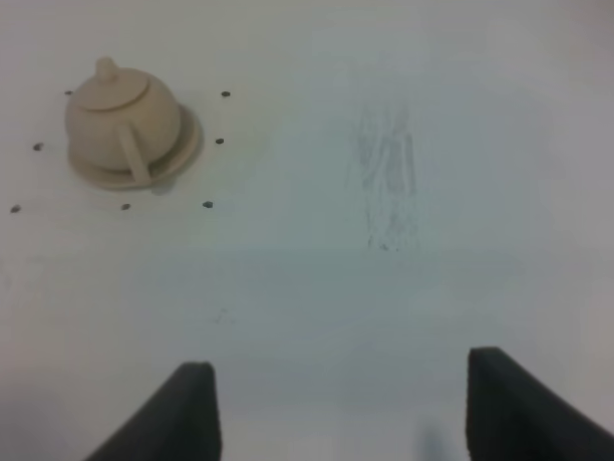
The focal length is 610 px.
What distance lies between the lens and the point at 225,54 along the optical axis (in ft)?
1.889

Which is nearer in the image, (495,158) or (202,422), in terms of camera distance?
(202,422)

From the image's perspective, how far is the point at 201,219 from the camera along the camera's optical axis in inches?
18.09

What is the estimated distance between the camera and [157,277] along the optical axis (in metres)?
0.431

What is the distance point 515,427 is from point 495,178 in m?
0.397

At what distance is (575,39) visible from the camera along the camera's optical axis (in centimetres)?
56.1

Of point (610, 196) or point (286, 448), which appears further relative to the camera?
point (610, 196)

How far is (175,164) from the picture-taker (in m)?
0.492

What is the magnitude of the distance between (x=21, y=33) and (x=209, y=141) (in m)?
0.255

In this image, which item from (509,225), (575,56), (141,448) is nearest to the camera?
(141,448)

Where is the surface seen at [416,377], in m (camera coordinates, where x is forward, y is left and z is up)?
(0.374, -0.067, -0.090)

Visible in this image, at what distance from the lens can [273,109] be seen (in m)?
0.527

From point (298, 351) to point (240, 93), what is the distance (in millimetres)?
255

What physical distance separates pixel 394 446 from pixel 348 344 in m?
0.068

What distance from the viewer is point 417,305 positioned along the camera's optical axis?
0.403 m

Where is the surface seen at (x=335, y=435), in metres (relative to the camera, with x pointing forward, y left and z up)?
(0.356, -0.017, -0.119)

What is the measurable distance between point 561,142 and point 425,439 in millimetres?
268

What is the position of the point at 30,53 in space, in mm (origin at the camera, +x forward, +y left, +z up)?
(592, 263, 168)

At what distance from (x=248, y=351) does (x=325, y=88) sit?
256 mm

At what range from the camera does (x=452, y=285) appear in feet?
1.349

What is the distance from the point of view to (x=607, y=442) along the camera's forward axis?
83 millimetres

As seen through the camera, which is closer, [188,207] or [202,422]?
[202,422]

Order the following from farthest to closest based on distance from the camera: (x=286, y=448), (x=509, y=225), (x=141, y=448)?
(x=509, y=225), (x=286, y=448), (x=141, y=448)
